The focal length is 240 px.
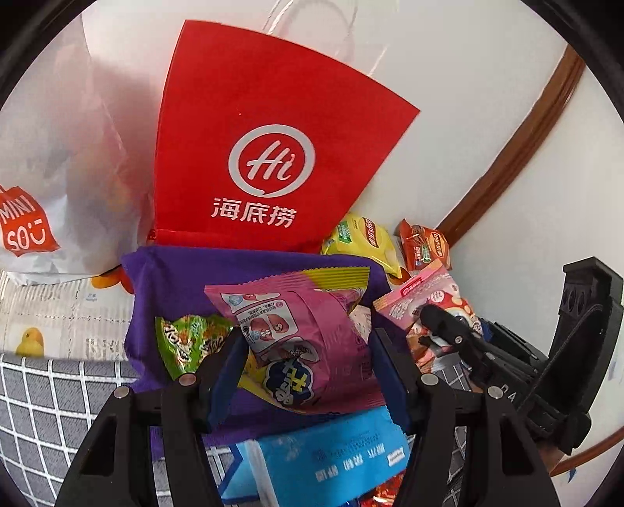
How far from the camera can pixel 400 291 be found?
0.201 m

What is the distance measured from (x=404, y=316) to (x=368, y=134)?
0.574 ft

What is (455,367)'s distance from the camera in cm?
37.6

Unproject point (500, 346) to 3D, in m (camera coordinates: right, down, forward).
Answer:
(0.171, 0.067, 0.155)

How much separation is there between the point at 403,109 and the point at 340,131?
70 millimetres

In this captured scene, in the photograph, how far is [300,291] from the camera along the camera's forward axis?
121 mm

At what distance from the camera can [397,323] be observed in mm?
192

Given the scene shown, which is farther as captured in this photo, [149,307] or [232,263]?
[232,263]

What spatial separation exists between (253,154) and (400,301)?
18.7 cm

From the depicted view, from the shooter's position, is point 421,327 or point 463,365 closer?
point 421,327

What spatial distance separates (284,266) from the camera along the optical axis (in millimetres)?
319

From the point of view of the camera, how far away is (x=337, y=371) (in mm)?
105

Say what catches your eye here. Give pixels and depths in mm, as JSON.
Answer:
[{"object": "crinkly magenta foil snack bag", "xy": [300, 343], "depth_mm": 103}]

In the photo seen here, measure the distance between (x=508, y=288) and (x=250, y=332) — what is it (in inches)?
26.46

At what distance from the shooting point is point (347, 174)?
0.244 m

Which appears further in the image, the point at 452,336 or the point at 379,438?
the point at 379,438

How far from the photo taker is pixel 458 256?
0.617 metres

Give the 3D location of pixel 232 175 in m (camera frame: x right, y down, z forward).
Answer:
(-0.074, -0.093, 0.212)
